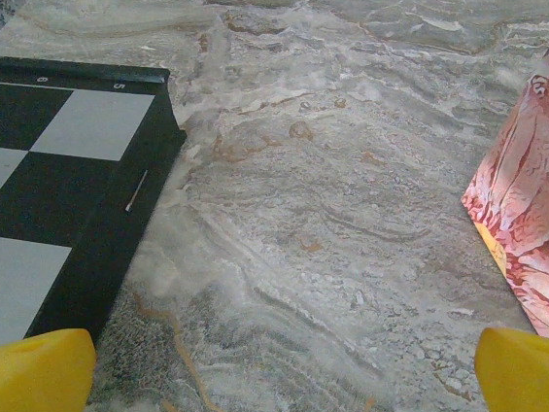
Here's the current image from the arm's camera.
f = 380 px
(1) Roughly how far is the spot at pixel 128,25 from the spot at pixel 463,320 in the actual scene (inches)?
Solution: About 11.7 inches apart.
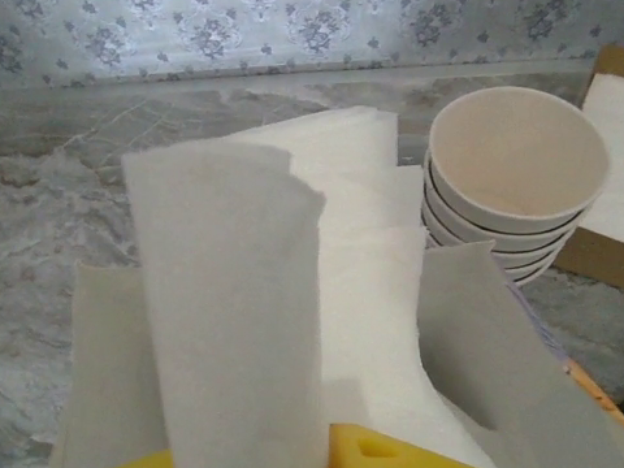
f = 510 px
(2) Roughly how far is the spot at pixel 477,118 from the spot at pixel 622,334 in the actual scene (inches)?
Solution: About 9.0 inches apart.
